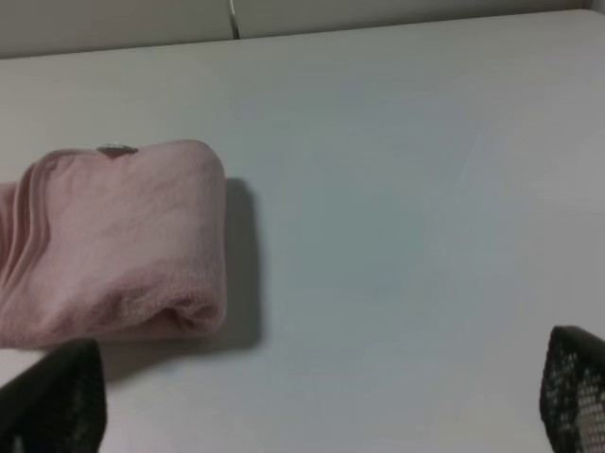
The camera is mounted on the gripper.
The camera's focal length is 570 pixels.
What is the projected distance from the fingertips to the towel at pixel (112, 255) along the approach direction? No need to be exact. about 25 cm
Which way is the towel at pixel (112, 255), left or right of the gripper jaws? left
